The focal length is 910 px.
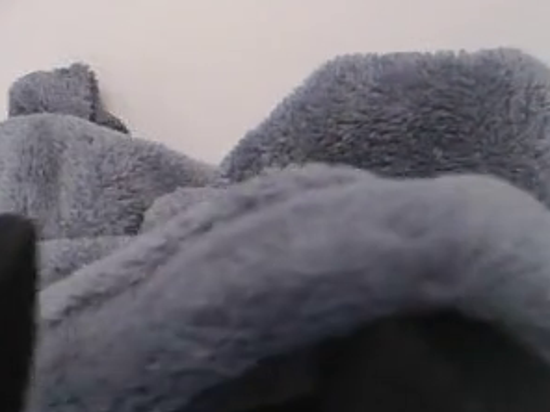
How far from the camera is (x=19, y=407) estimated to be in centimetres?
12.1

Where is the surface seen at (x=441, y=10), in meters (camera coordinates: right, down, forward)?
(0.051, -0.060, 0.282)

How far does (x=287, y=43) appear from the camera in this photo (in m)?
0.32

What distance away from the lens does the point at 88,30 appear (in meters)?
0.40

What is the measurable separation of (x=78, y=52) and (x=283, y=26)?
120 mm

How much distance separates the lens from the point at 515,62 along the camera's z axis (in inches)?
9.57

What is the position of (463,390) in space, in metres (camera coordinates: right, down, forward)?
(0.015, 0.015, 0.082)

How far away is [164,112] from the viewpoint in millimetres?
359

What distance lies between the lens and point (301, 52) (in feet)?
1.04

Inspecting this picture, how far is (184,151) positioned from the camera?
1.148ft

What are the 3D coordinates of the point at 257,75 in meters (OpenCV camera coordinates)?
(-0.006, -0.047, 0.329)

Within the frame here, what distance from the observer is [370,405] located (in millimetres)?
110

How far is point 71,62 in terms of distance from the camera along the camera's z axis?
40.2 centimetres
